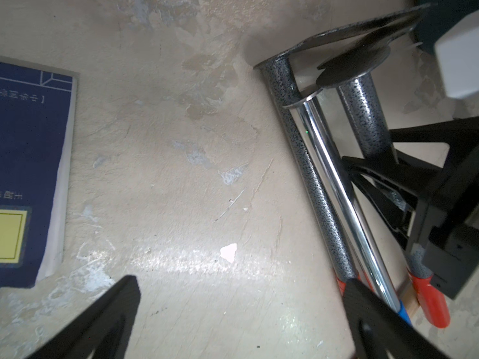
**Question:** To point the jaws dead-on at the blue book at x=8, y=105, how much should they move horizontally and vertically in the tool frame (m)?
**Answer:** 0.148 m left; 0.058 m up

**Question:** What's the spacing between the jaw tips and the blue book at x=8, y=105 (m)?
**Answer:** 0.176 m

